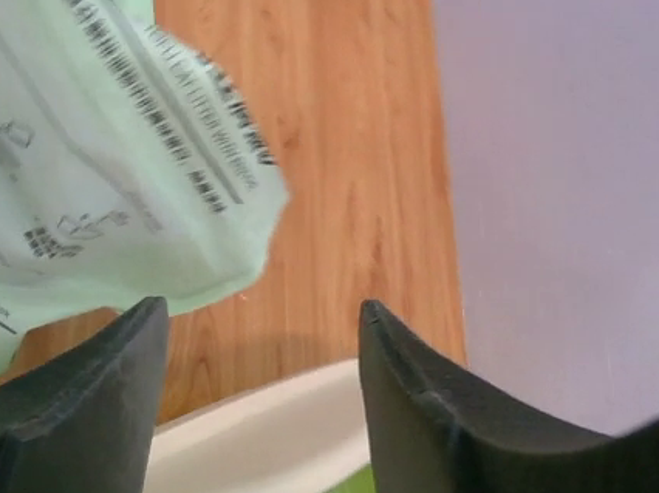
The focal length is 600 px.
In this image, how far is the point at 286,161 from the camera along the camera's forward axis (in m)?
0.496

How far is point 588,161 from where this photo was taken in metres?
0.583

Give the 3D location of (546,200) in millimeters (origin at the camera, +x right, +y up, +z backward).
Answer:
(213, 46, -606)

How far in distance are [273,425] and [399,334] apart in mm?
210

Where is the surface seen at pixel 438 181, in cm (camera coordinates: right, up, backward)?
(11.6, 7.0, -65.3)

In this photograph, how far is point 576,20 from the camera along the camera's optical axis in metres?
0.608

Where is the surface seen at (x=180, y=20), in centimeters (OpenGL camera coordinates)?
(-11.4, 17.2, -44.9)

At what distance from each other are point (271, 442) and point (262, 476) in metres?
0.035

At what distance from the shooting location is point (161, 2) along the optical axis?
439 millimetres

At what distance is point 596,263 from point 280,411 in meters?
0.370

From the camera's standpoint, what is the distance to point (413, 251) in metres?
0.592

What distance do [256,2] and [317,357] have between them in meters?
0.306

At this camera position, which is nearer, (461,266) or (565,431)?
(565,431)

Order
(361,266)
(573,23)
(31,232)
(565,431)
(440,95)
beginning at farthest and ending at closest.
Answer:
(440,95), (573,23), (361,266), (31,232), (565,431)

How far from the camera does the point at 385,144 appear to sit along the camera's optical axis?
0.602 m

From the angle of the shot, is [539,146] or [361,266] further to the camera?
[539,146]

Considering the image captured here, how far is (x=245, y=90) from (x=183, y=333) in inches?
8.10

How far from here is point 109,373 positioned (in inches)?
3.89

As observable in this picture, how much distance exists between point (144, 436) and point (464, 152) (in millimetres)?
605

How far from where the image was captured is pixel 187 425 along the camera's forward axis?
28.6cm

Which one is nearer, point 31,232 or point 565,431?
point 565,431

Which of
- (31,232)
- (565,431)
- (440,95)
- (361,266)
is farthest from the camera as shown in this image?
(440,95)

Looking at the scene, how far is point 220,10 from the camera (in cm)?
48.1
